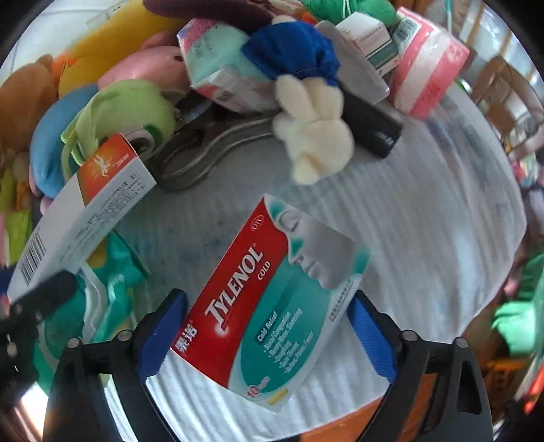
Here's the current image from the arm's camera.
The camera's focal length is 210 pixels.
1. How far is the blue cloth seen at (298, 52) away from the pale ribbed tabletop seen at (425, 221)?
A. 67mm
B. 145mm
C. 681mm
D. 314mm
B
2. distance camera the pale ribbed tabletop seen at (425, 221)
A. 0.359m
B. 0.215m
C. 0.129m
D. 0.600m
C
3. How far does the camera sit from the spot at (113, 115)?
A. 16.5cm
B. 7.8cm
B
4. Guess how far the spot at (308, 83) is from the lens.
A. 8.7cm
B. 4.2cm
A
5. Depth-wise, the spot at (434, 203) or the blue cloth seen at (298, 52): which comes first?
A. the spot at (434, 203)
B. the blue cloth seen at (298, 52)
B
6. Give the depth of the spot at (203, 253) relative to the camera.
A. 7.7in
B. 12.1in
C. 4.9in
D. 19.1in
C
